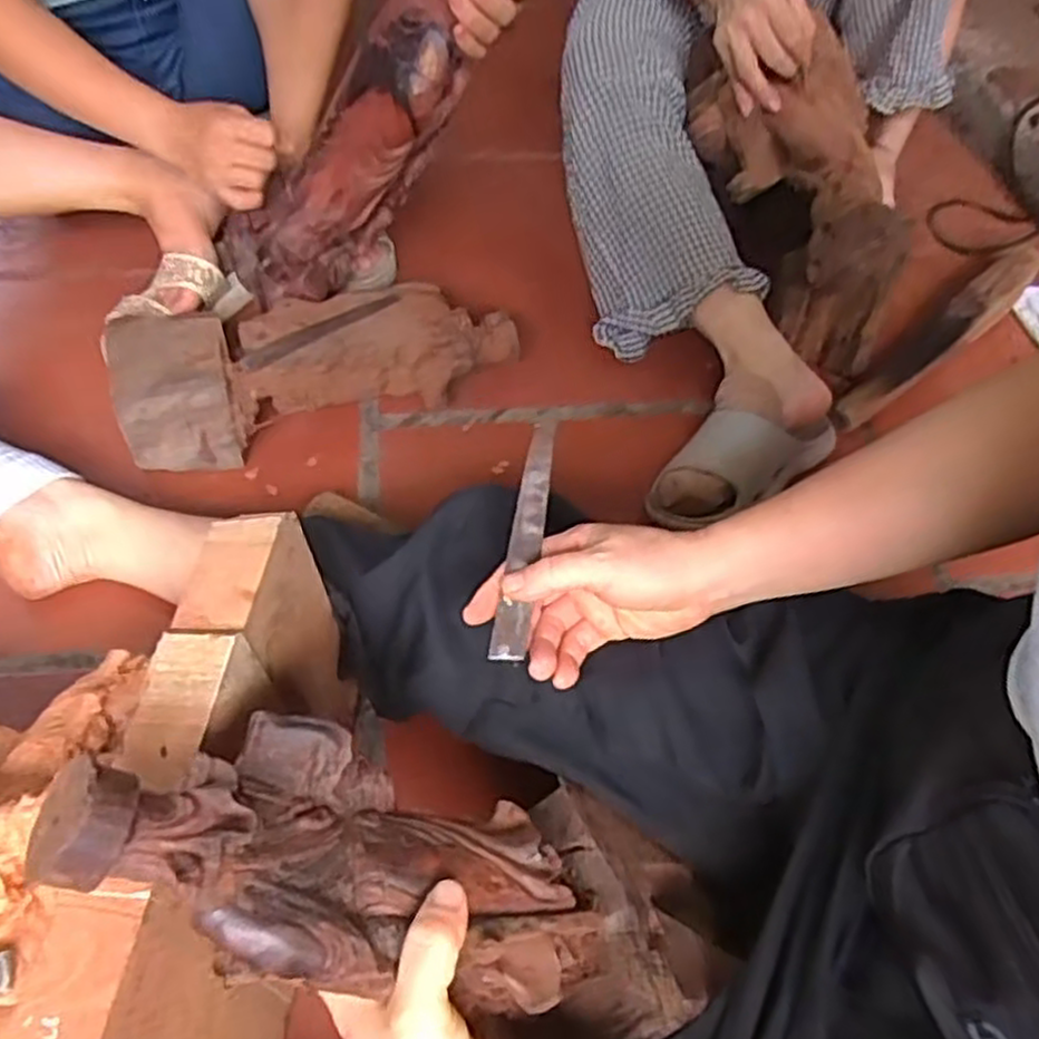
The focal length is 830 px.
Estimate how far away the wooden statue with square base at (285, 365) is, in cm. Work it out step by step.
Endpoints: (111, 396), (516, 354)
Real size: about 39.8 cm
Size in the image = sqrt((516 - 111)^2 + (396 - 354)^2) = 407 px
Distance from the camera = focal length * real size / size in the image = 830 * 39.8 / 407 = 81.2 cm
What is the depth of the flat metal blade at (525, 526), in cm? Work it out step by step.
Endpoints: (547, 417), (506, 663)
Real size: about 14.4 cm
Size in the image = sqrt((547 - 506)^2 + (663 - 417)^2) = 249 px
Distance from the camera = focal length * real size / size in the image = 830 * 14.4 / 249 = 48.0 cm
